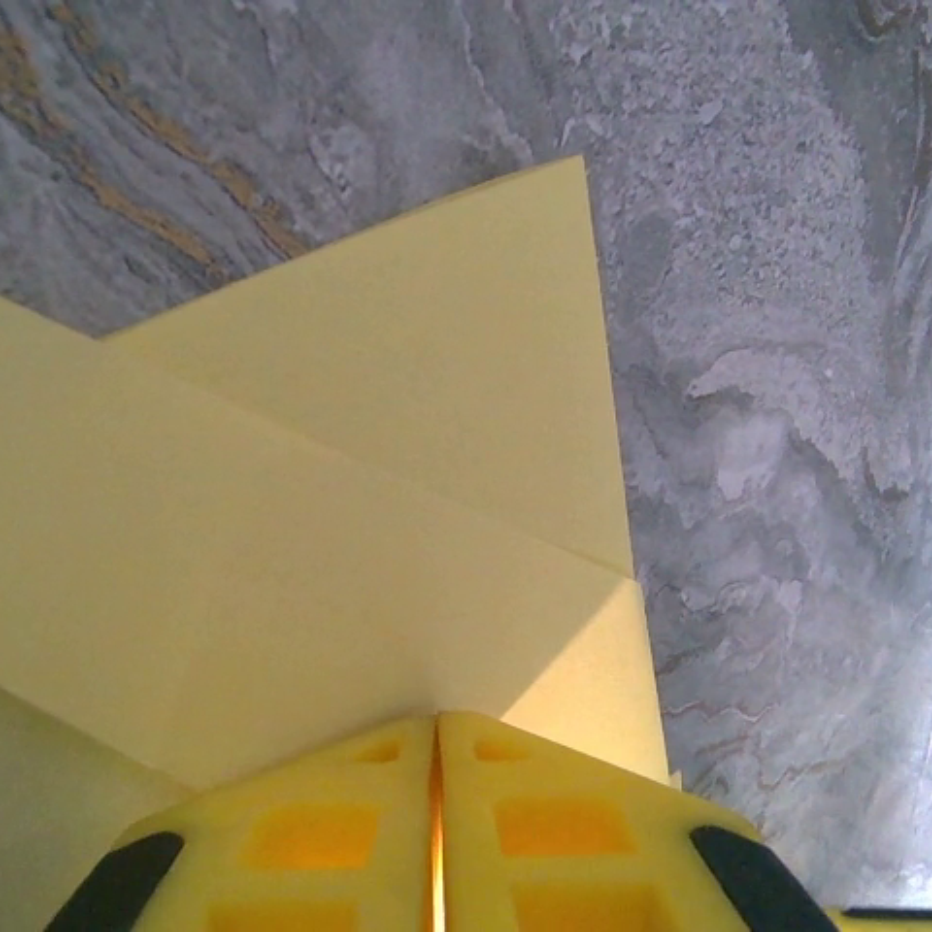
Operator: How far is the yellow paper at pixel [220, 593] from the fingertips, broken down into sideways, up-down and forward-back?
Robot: Left: 0.7 in; up: 1.2 in; back: 0.5 in
